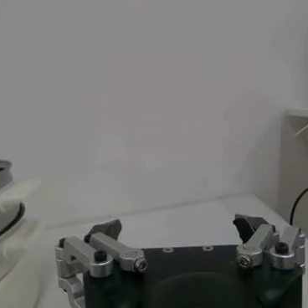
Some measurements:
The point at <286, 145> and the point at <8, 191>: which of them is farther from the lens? The point at <286, 145>.
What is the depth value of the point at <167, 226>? Roughly 63.3 cm.
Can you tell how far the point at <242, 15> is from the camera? Roughly 65.2 cm.
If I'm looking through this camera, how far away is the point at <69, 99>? Roughly 66.8 cm.
